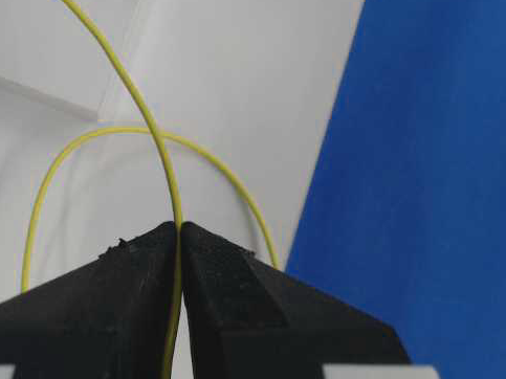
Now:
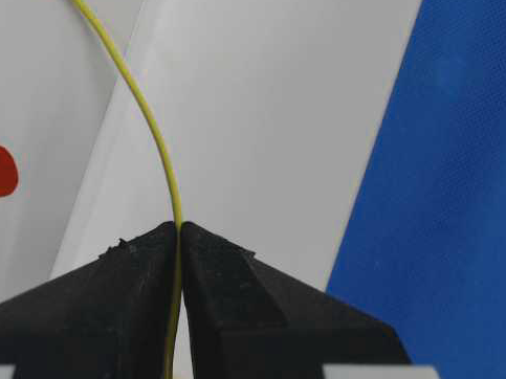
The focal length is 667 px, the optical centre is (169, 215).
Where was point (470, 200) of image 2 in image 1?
[446, 39]
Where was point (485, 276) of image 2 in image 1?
[463, 101]
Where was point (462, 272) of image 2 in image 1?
[444, 97]
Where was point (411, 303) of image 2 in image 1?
[404, 119]
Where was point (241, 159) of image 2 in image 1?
out of view
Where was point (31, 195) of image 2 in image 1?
out of view
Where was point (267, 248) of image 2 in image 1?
[287, 63]
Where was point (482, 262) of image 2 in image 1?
[459, 89]
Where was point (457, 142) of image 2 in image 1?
out of view
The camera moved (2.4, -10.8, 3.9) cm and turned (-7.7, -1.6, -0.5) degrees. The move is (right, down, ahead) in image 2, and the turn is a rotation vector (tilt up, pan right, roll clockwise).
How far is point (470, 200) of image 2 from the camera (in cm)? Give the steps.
In image 1: (446, 39)
Lens distortion: small
With the camera's turn undone = (446, 39) rotated by (7.7, 1.6, 0.5) degrees = (484, -61)
Shift in y = -61 - 200 = -261 px
Pixels from centre = -61 - 215 = -276 px
Depth = (focal length * move down - pixels from centre * move ahead) / shift = (667 * (-10.8) - (-276) * 3.9) / (-261) = (-7203.6 - (-1076.4)) / (-261) = -6127.2 / (-261) = 23.5 cm
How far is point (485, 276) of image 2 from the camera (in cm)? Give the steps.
In image 1: (463, 101)
Lens distortion: small
With the camera's turn undone = (463, 101) rotated by (7.7, 1.6, 0.5) degrees = (497, 7)
Shift in y = 7 - 276 = -269 px
Pixels from centre = 7 - 215 = -208 px
Depth = (focal length * move down - pixels from centre * move ahead) / shift = (667 * (-10.8) - (-208) * 3.9) / (-269) = (-7203.6 - (-811.2)) / (-269) = -6392.4 / (-269) = 23.8 cm
